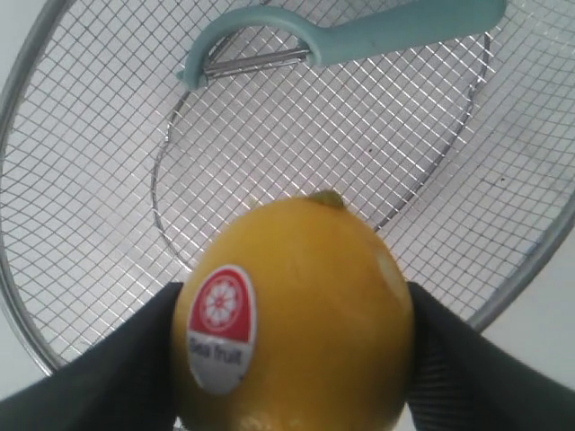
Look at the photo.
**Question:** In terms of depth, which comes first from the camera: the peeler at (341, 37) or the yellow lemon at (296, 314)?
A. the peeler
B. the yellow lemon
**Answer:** B.

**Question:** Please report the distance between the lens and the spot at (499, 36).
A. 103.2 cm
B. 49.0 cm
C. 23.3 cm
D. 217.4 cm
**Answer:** C.

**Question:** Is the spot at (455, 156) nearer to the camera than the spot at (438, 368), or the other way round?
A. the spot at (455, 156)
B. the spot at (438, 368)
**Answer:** B.

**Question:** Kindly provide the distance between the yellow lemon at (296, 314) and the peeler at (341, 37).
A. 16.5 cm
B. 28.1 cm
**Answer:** A.

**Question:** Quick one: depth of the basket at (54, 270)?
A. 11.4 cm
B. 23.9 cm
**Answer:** B.

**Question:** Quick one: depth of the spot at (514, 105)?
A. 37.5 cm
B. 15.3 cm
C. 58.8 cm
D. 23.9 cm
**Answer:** D.

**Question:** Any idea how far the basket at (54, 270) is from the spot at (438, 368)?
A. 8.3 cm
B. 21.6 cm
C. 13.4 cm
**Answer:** B.

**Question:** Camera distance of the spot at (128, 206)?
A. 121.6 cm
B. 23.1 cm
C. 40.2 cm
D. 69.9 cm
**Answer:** B.

